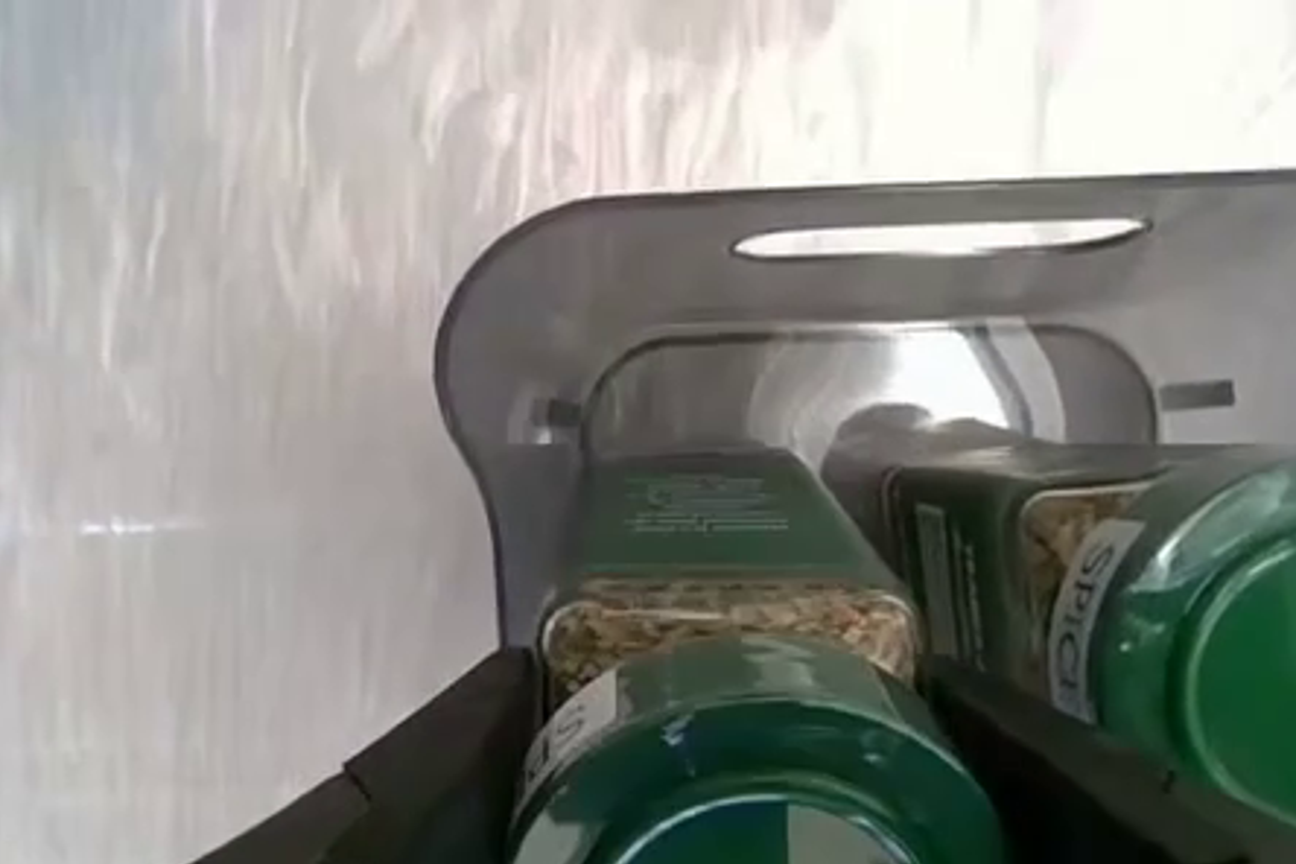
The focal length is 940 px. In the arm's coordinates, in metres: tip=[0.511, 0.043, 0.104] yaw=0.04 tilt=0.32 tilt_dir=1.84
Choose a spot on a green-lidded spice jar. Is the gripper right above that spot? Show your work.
Green-lidded spice jar: pixel (748, 847)
Going straight down, the gripper lands at: (719, 690)
Offset right in the picture ≈ 0.002 m
Offset up in the picture ≈ -0.006 m
Picture right, in the arm's axes = (cos(yaw), sin(yaw)) = (cos(0.04), sin(0.04)) = (0.999, 0.040)
Picture up, in the arm's axes = (-sin(yaw), cos(yaw)) = (-0.040, 0.999)
Move = offset right × picture right + offset up × picture up = 0.002 × (0.999, 0.040) + (-0.006) × (-0.040, 0.999) = (0.002, -0.006) m
Target = tip + move = (0.511, 0.043) + (0.002, -0.006) = (0.513, 0.037) m
Length of the move = √(0.002² + (-0.006)²) = 0.006 m
Lined up (within 0.02 m)? 0.006 < 0.02, so yes
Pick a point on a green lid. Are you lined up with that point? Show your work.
Green lid: pixel (696, 669)
Going straight down, the gripper lands at: (719, 690)
Offset right in the picture ≈ -0.003 m
Offset up in the picture ≈ 0.007 m
Picture right, in the arm's axes = (cos(yaw), sin(yaw)) = (cos(0.04), sin(0.04)) = (0.999, 0.040)
Picture up, in the arm's axes = (-sin(yaw), cos(yaw)) = (-0.040, 0.999)
Move = offset right × picture right + offset up × picture up = -0.003 × (0.999, 0.040) + 0.007 × (-0.040, 0.999) = (-0.003, 0.007) m
Target = tip + move = (0.511, 0.043) + (-0.003, 0.007) = (0.508, 0.050) m
Length of the move = √((-0.003)² + 0.007²) = 0.008 m
Lined up (within 0.02 m)? 0.008 < 0.02, so yes
